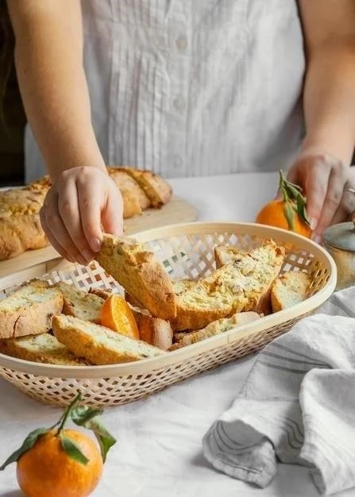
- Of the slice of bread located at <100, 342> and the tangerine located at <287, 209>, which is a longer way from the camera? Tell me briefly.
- The tangerine is more distant.
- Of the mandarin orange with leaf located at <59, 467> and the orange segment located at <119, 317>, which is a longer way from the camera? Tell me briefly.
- The orange segment is more distant.
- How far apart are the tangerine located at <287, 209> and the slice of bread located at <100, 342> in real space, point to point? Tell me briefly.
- 0.39 metres or so.
